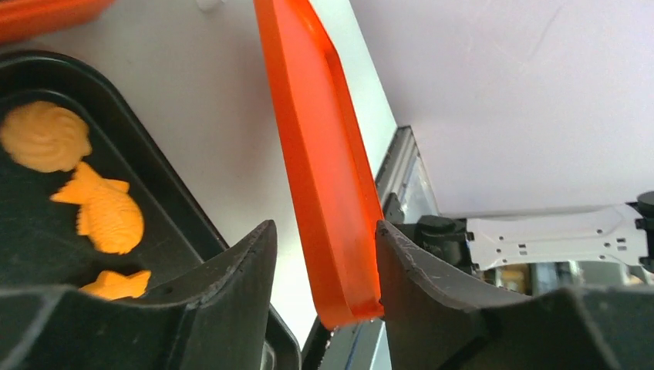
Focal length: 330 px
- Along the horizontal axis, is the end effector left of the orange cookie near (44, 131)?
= Nope
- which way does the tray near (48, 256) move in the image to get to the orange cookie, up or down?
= up
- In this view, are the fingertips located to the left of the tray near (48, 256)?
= Nope
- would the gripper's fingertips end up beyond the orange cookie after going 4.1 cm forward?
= Nope
